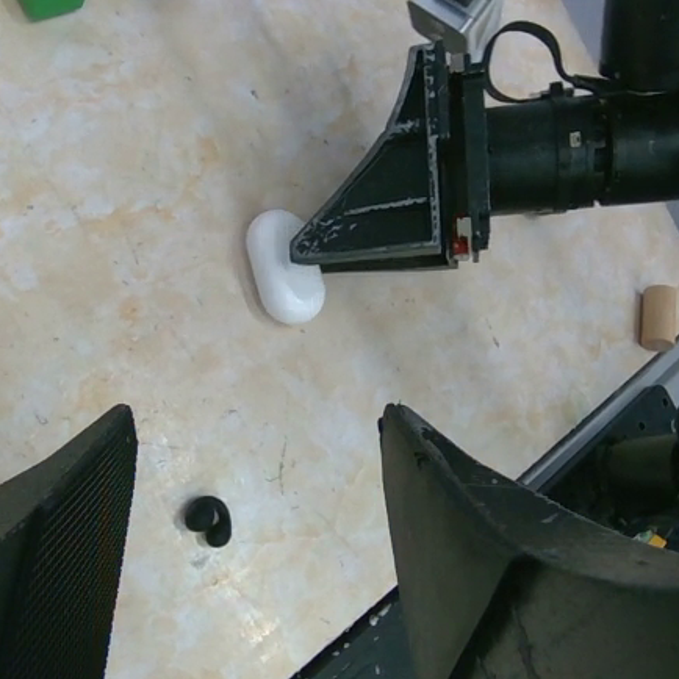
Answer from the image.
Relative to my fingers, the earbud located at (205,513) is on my left.
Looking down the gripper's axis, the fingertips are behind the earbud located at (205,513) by 6.8 cm.
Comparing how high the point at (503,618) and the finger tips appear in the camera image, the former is lower.
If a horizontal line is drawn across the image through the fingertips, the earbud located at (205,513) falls below it.
